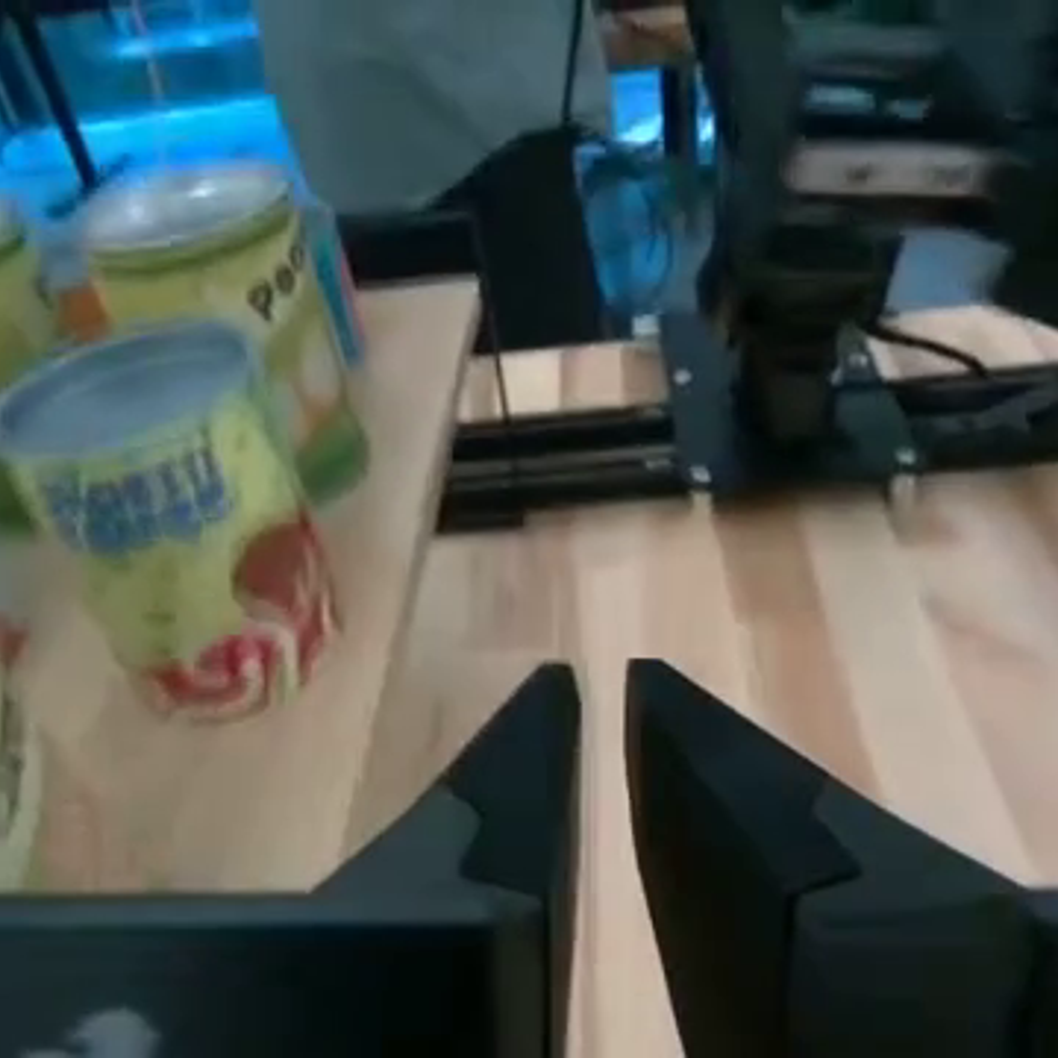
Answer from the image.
how wide the can seen at (227, 630) is? Report lengths in mm. Answer in JSON.
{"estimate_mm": 44}

wondering how long the can seen at (227, 630) is
Report lengths in mm. Answer in JSON.
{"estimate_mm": 85}

Compute the depth of the can seen at (227, 630) in camera coordinates. Report lengths in mm. Answer in JSON.
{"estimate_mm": 202}

